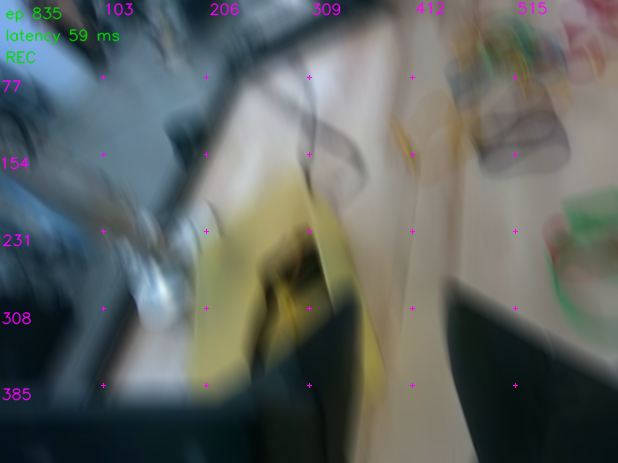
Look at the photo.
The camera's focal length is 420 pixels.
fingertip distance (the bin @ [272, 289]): 28.7 cm
